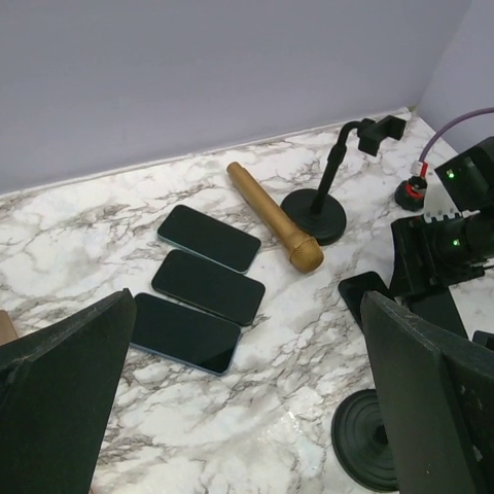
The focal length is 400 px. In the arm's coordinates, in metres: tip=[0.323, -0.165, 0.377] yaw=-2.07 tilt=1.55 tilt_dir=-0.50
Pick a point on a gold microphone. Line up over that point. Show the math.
Gold microphone: pixel (306, 254)
Spot straight below the gripper: (205, 478)
Gap right in the picture ≈ 0.116 m
Gap up in the picture ≈ 0.276 m
Picture right, in the arm's axes = (cos(yaw), sin(yaw)) = (cos(-2.07), sin(-2.07)) = (-0.479, -0.878)
Picture up, in the arm's axes = (-sin(yaw), cos(yaw)) = (0.878, -0.479)
Move = gap right × picture right + gap up × picture up = 0.116 × (-0.479, -0.878) + 0.276 × (0.878, -0.479) = (0.187, -0.234) m
Goal = tip + move = (0.323, -0.165) + (0.187, -0.234) = (0.510, -0.399) m
Length of the move = √(0.187² + (-0.234)²) = 0.300 m
Lined up already (within 0.02 m)? 0.300 ≥ 0.02, so no
